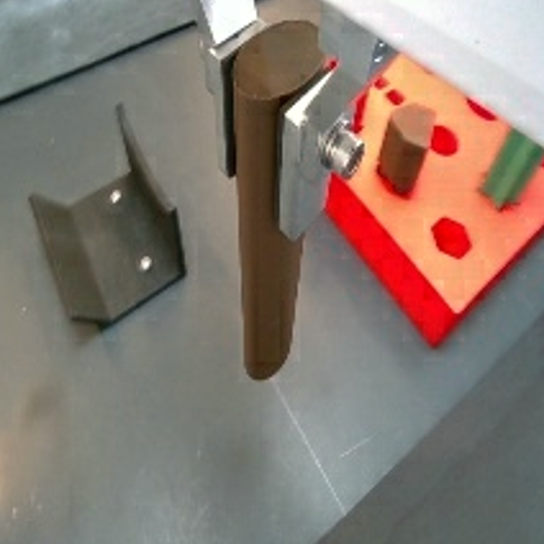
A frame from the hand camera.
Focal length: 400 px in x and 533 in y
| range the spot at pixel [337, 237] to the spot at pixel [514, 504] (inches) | 8.9 |
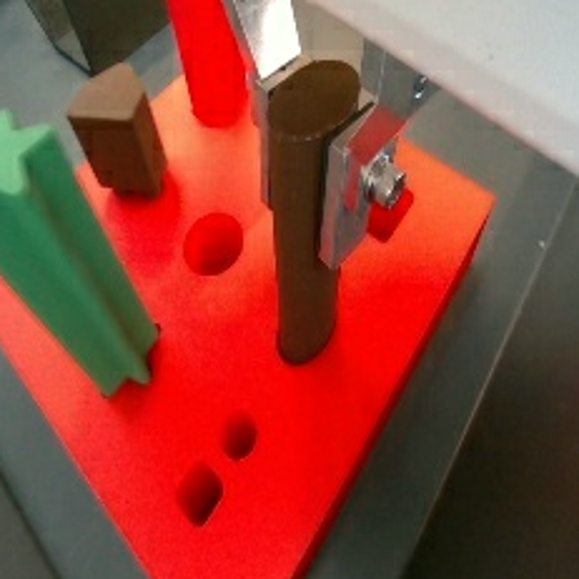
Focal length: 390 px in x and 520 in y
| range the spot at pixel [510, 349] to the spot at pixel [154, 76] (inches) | 14.3 |
